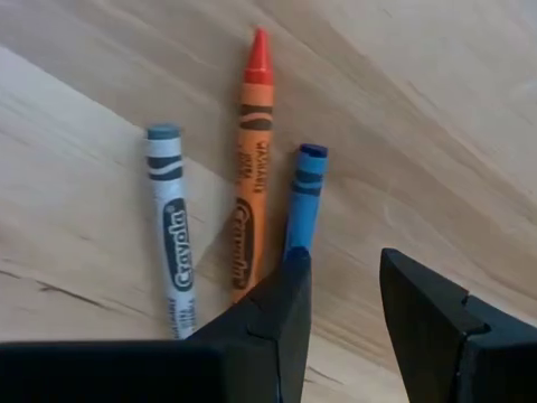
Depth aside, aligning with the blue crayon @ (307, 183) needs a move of 1 inch to the left and 1 inch up.
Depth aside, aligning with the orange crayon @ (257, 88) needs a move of 1 inch to the left and 2 inches up.
